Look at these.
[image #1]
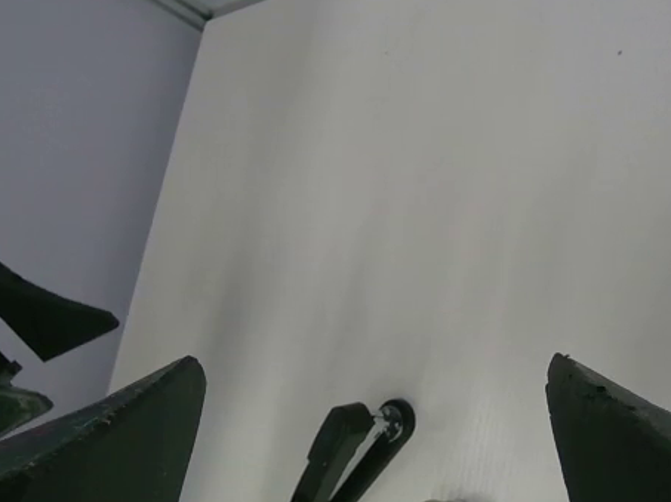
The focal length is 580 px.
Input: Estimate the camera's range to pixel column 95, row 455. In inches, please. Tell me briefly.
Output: About 3.8 in from the camera.
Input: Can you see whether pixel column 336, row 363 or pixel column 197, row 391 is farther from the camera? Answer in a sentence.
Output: That's pixel column 336, row 363.
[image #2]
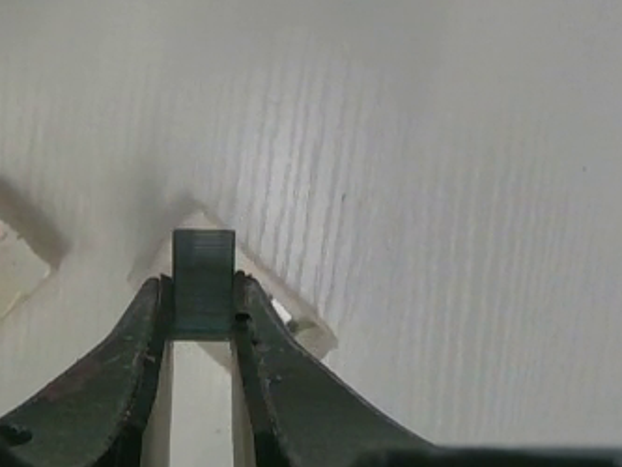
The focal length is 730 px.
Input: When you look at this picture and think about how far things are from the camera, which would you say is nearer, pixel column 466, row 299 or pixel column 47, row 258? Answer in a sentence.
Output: Pixel column 47, row 258 is closer to the camera.
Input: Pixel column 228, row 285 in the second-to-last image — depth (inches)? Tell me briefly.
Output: Roughly 27.5 in.
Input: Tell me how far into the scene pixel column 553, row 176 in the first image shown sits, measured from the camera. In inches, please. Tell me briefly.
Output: 16.9 in from the camera.
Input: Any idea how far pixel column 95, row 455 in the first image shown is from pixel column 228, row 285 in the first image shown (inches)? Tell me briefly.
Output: Around 24.0 in.
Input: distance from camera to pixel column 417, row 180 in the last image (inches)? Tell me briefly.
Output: 8.9 in or so.
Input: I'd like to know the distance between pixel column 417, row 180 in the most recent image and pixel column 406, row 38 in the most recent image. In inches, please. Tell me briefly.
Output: Straight line: 1.7 in.
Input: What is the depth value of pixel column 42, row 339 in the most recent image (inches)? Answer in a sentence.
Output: I'd estimate 8.3 in.
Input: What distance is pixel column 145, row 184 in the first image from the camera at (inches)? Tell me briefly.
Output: Somewhere near 37.3 in.
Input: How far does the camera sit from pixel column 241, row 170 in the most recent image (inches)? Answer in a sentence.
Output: The depth is 8.4 in.
